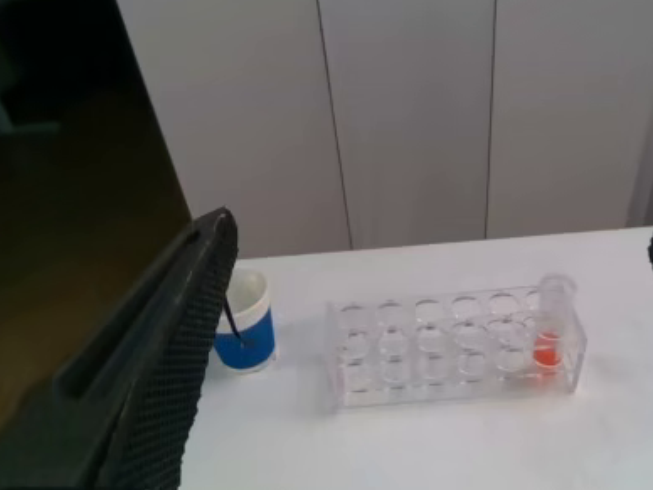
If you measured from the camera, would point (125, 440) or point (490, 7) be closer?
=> Point (125, 440)
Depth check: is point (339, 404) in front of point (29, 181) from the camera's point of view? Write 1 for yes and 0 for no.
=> 1
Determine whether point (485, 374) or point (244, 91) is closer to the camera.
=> Point (485, 374)
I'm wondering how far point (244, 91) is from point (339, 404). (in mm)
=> 919mm
